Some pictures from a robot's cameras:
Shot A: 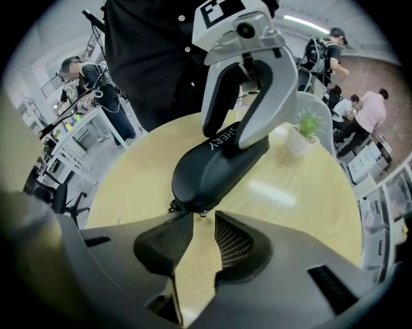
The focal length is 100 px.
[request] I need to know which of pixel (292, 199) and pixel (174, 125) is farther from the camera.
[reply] Pixel (174, 125).
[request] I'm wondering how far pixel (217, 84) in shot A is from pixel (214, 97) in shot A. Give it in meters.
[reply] 0.014 m.
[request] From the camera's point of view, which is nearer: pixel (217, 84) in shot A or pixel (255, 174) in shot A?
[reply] Pixel (217, 84) in shot A.
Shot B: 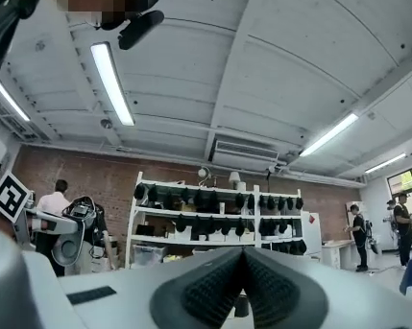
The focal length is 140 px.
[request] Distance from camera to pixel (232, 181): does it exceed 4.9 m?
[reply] No.
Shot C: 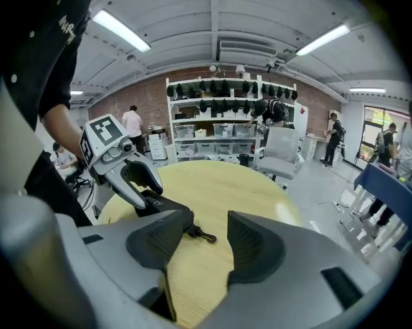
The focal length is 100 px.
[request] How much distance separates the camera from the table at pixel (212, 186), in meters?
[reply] 0.328 m.
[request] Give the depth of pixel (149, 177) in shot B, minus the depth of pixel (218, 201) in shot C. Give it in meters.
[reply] 2.900 m.
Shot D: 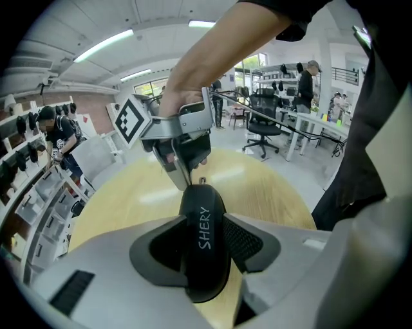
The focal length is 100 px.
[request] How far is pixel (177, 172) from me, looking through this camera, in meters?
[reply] 0.162 m.
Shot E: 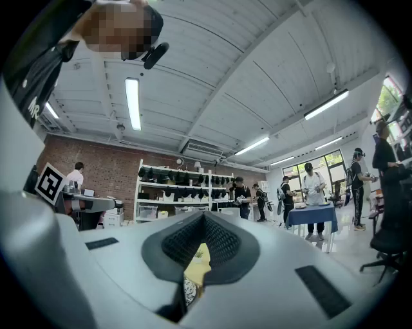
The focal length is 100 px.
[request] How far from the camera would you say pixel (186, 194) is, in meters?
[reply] 2.543 m.
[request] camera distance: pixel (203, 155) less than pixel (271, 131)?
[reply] No.
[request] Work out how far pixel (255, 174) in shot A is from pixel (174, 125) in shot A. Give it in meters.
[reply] 0.225 m.
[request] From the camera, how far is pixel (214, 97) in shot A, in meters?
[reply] 0.095 m.
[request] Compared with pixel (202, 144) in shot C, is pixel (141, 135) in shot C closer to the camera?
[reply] No.
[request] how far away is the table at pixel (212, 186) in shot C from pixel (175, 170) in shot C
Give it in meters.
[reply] 0.214 m.
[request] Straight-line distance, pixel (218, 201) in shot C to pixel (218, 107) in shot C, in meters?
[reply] 2.150 m.
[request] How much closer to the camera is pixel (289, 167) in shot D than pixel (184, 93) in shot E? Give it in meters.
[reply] 0.363 m.
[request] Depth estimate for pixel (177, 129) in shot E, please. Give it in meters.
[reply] 2.617 m.
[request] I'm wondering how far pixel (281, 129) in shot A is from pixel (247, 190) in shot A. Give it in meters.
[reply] 0.199 m.
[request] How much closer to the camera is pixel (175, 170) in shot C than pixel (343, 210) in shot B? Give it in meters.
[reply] 2.744 m.
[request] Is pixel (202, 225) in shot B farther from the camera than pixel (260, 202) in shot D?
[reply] Yes.
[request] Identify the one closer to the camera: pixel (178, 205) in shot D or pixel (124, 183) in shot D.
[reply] Pixel (178, 205) in shot D.
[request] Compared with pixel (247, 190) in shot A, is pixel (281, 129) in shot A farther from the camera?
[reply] Yes.
